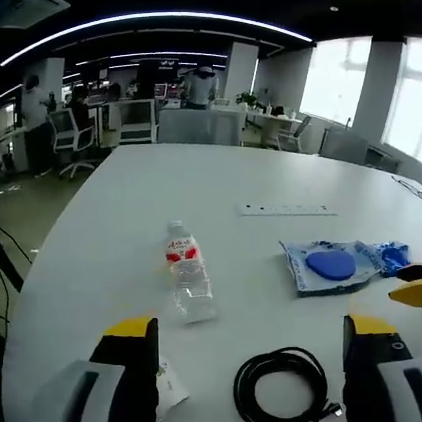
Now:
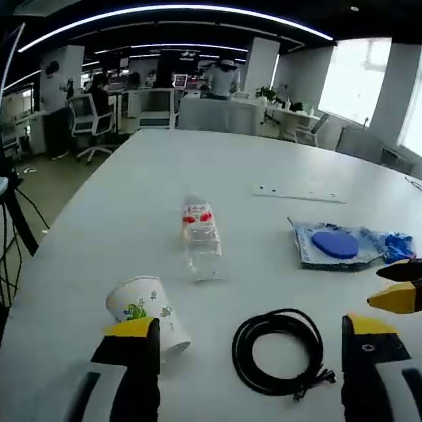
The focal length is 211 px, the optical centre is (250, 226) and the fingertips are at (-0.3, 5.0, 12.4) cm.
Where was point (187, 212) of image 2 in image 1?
[171, 248]
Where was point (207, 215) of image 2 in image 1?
[192, 251]
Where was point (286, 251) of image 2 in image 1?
[280, 279]
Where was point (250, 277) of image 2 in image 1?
[245, 314]
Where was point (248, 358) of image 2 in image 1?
[251, 399]
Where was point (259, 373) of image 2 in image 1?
[263, 414]
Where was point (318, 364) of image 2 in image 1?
[323, 399]
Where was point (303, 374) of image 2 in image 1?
[308, 411]
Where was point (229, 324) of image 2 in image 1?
[229, 368]
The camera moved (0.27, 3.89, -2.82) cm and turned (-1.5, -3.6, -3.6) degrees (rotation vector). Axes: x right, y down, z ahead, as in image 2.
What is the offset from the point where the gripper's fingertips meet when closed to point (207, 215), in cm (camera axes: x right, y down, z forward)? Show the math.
Same point in image 1: (192, 251)
Lens distortion: small
Corrected for the turn = (192, 251) rotated by (1.5, 3.6, 3.6) degrees = (205, 242)
Disparity in y = 242 - 215 = 27 px
Pixels from centre = 242 - 226 = 16 px
Depth = (focal length * move down - pixels from centre * move ahead) / disparity = (211 * 3.89 - 16 * (-2.82)) / 27 = (820.79 - (-45.12)) / 27 = 865.91 / 27 = 32.1 cm
Right of the camera: about -6.7 cm
Down from the camera: about -1.7 cm
From the fingertips = (right, down, depth) - fingertips = (-6.7, -1.7, 32.1) - (-0.3, 5.0, 12.4) = (-6.4, -6.7, 19.7) cm
Between the fingers? no
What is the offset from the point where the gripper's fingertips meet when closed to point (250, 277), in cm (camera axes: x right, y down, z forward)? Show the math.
Same point in image 1: (245, 314)
Lens distortion: too large to triangulate
Depth by eye: about 30.8 cm
Right of the camera: about 0.0 cm
Down from the camera: about 7.6 cm
From the fingertips = (right, down, depth) - fingertips = (0.0, 7.6, 30.8) - (-0.3, 5.0, 12.4) = (0.3, 2.6, 18.4) cm
Between the fingers? no
